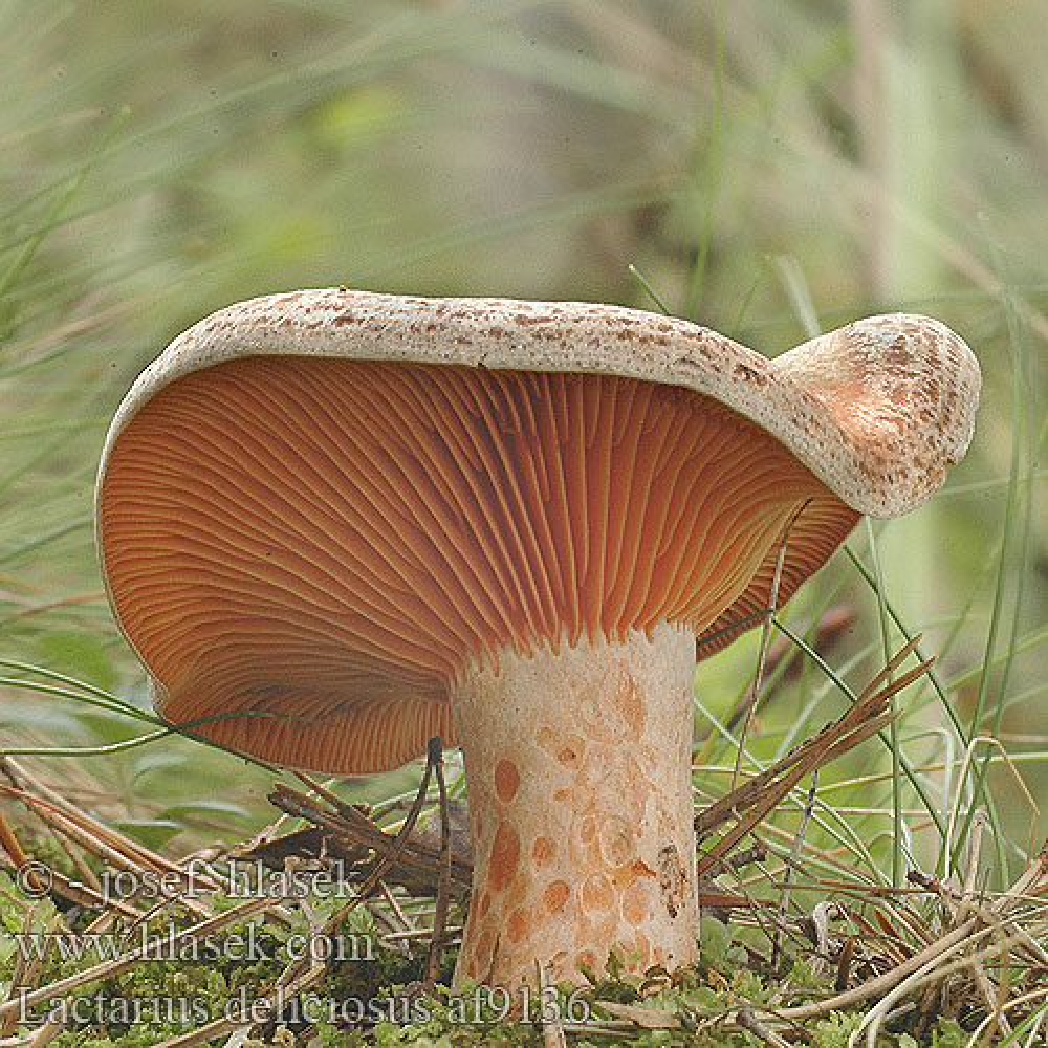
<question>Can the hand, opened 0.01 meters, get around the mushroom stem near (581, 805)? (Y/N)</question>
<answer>N</answer>
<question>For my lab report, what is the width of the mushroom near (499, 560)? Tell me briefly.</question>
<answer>About 0.089 meters, judging by the image.</answer>
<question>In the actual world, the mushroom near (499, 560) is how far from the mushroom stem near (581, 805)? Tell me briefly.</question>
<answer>Around 0.028 meters.</answer>
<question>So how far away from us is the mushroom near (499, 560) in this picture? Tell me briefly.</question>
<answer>Depth: 0.207 meters.</answer>
